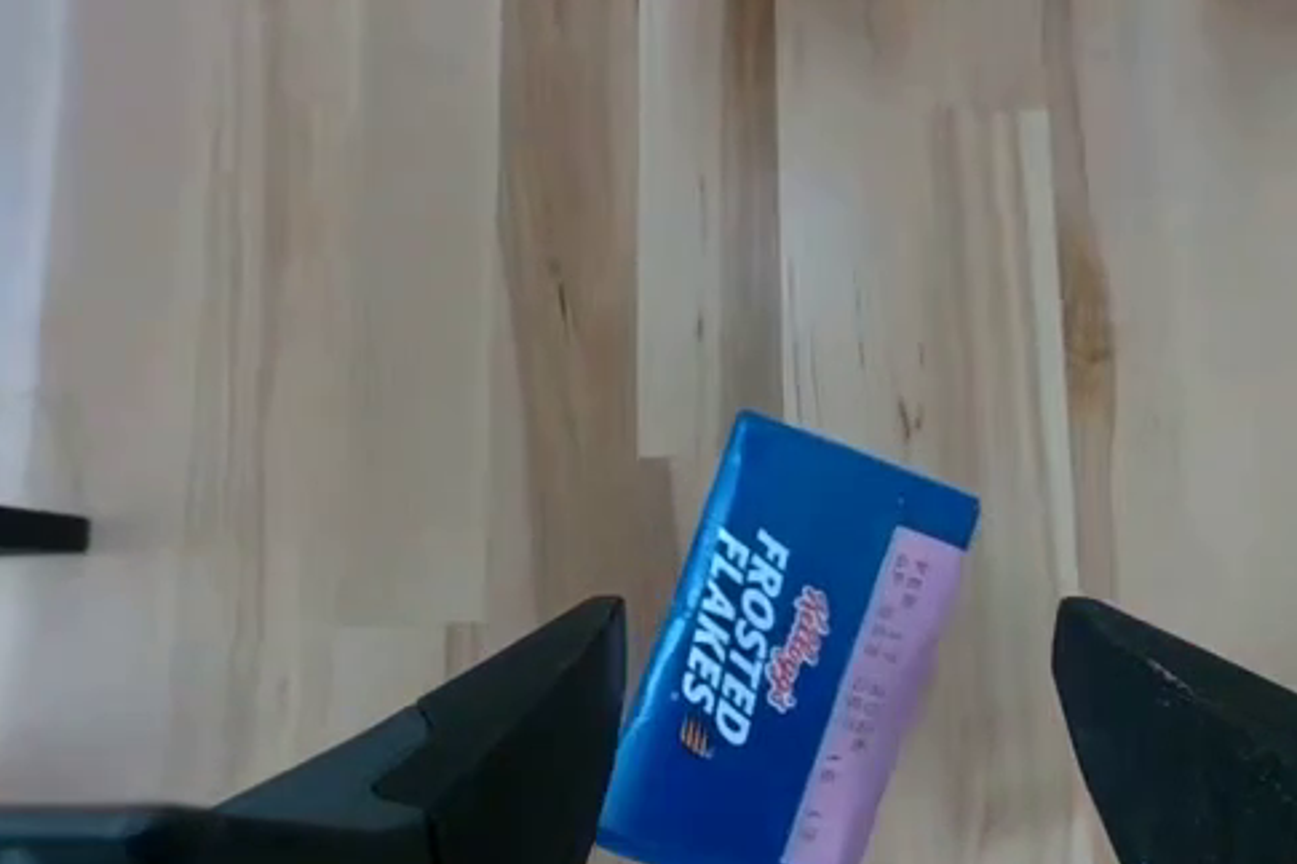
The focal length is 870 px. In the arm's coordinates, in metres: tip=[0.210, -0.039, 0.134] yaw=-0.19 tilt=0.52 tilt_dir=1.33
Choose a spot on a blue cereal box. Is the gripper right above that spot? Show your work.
Blue cereal box: pixel (790, 704)
Going straight down, the gripper lands at: (835, 639)
Offset right in the image ≈ -0.007 m
Offset up in the image ≈ -0.010 m
Image right, in the arm's axes = (cos(yaw), sin(yaw)) = (cos(-0.19), sin(-0.19)) = (0.982, -0.189)
Image up, in the arm's axes = (-sin(yaw), cos(yaw)) = (0.189, 0.982)
Move = offset right · image right + offset up · image up = -0.007 · (0.982, -0.189) + (-0.010) · (0.189, 0.982) = (-0.009, -0.008) m
New position = tip + move = (0.210, -0.039) + (-0.009, -0.008) = (0.201, -0.047) m
Distance to move = √((-0.009)² + (-0.008)²) = 0.012 m
Lined up (within 0.02 m)? 0.012 < 0.02, so yes
